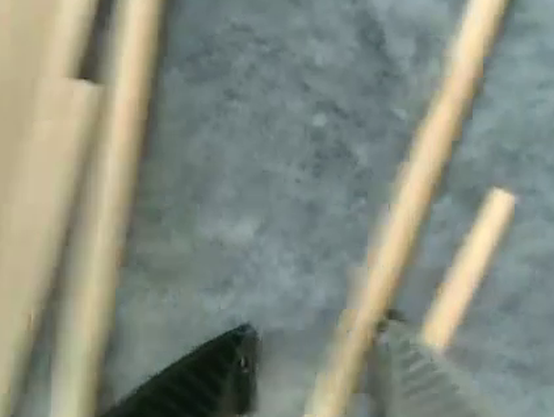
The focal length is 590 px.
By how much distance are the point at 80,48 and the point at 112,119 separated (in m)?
0.012

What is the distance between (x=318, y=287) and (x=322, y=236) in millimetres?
11

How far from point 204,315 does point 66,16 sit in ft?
0.198

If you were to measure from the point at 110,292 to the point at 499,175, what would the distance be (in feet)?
0.257

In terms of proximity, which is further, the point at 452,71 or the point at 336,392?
the point at 336,392

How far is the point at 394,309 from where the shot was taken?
0.117 m

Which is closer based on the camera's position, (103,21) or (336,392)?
(103,21)

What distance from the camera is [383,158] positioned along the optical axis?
0.349 feet

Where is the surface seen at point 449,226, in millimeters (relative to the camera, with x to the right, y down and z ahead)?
(32, 3, 110)

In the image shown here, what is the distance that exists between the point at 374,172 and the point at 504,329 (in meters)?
0.042

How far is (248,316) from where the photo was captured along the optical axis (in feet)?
0.394

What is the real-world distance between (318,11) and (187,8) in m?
0.021

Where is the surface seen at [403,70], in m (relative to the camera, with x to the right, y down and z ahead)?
(0.021, -0.023, 0.101)

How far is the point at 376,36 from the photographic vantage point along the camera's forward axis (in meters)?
0.099

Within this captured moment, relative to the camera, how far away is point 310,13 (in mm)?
99

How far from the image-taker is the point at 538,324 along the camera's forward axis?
0.116 metres

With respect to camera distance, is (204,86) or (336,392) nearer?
(204,86)

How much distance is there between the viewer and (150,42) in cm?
10.0

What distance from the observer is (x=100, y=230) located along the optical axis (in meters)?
0.114

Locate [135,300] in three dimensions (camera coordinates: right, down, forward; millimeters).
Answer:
(-29, 19, 121)

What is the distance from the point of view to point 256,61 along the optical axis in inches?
4.02
